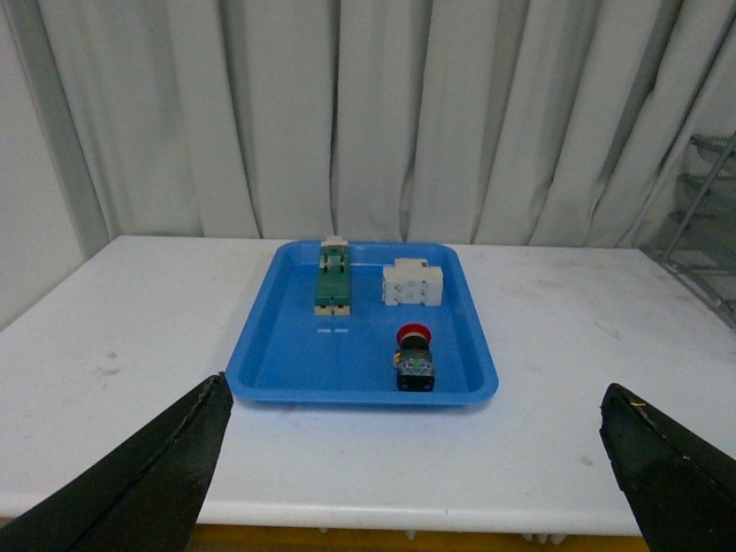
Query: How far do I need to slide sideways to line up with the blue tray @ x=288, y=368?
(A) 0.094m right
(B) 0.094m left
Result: (B)
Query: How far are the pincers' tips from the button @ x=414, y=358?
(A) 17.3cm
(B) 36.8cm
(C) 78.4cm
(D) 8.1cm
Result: (B)
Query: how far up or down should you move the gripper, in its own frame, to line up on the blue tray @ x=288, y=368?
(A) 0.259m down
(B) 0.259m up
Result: (A)
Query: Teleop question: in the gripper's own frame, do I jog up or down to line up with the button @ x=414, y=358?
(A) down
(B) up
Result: (A)
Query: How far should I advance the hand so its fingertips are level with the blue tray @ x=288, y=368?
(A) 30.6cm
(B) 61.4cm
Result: (A)
